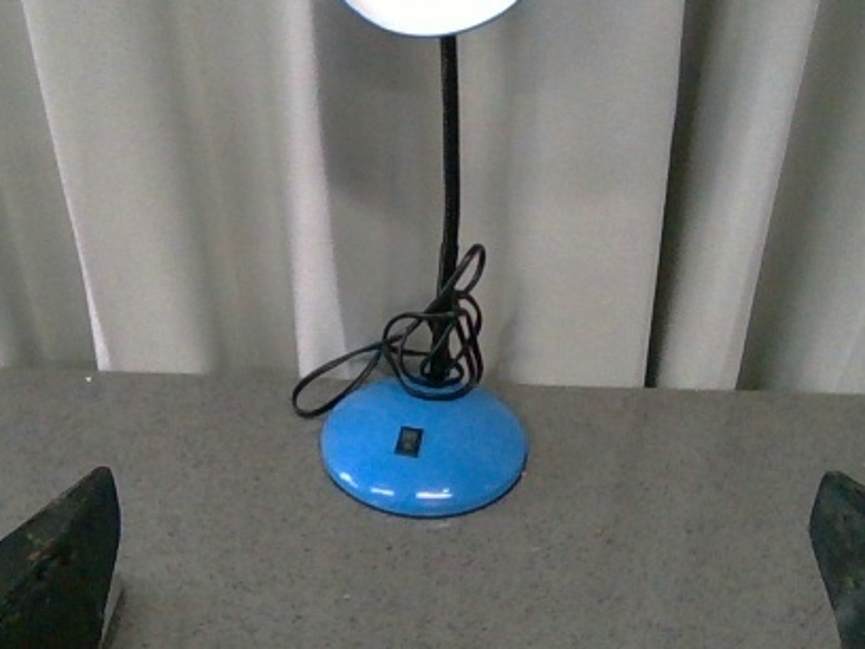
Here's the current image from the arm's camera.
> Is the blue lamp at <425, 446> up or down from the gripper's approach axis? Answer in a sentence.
To aim directly at the blue lamp at <425, 446>, the end effector must shift, in its own frame, down.
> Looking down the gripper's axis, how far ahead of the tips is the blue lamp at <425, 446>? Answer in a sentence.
The gripper's remaining advance to be level with the blue lamp at <425, 446> is 343 millimeters.
